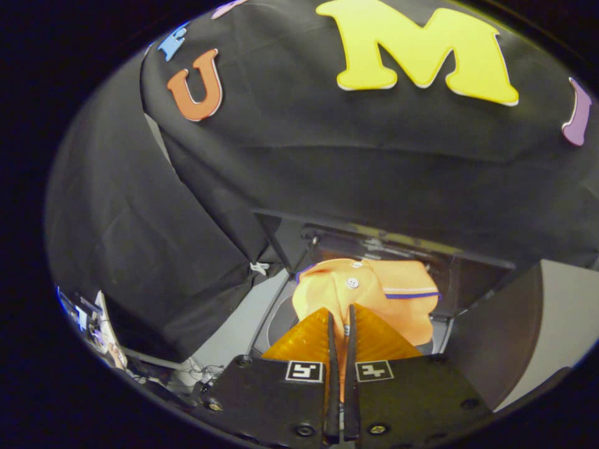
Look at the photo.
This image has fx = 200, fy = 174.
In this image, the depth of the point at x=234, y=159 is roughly 70.1 cm.
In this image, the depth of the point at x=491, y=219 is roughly 36.8 cm.
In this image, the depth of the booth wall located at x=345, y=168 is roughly 52.4 cm.
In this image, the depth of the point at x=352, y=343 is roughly 8.6 cm.
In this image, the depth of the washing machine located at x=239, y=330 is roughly 102.1 cm.
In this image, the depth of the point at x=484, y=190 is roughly 33.3 cm.
